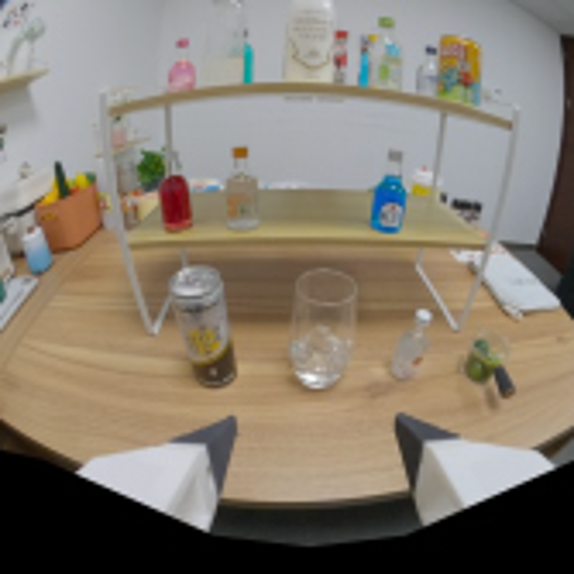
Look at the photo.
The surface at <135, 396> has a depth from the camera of 332 mm.
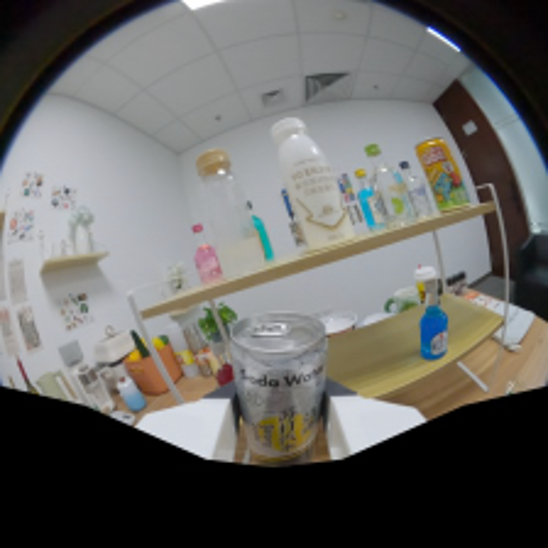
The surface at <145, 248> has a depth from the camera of 1269 mm.
